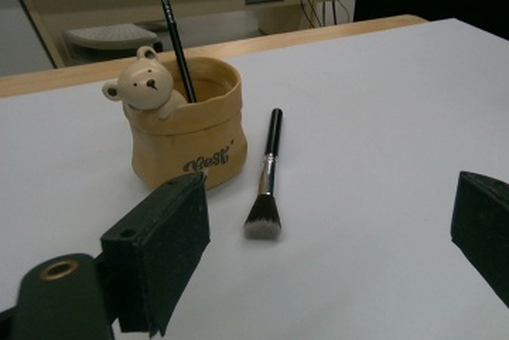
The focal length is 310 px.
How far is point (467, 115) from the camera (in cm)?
35.0
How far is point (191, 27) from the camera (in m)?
2.033
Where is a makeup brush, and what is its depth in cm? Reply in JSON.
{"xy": [262, 225], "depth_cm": 20.4}
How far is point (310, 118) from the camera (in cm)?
32.1
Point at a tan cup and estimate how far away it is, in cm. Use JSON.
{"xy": [191, 142], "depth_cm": 19.9}
